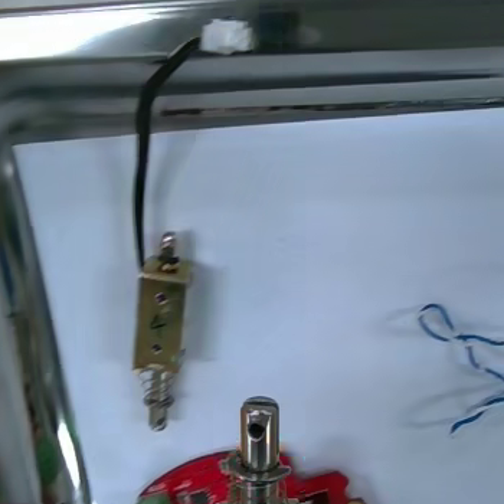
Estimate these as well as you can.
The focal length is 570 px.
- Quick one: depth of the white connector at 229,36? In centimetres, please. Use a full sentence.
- The white connector at 229,36 lies at roughly 11.9 cm from the camera.
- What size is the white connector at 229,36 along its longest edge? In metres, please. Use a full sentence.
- The physical length of the white connector at 229,36 comes to roughly 0.011 m.
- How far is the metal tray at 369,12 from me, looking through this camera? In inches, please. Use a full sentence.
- The distance between the lens and the metal tray at 369,12 is 4.6 in.
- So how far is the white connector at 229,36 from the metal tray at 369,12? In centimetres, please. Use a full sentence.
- The estimated distance from the metal tray at 369,12 to the white connector at 229,36 is 3.0 cm.
